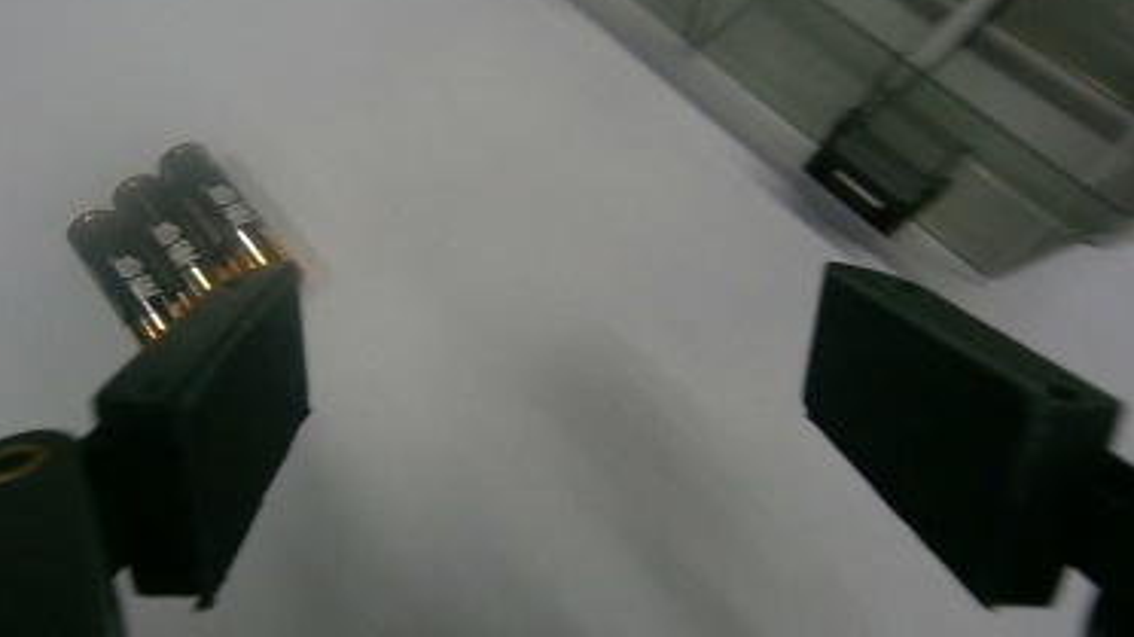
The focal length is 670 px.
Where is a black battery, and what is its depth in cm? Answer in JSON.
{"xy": [248, 245], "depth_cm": 16.3}
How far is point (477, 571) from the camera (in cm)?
14.7
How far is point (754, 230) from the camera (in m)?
0.169
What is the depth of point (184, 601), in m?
0.148
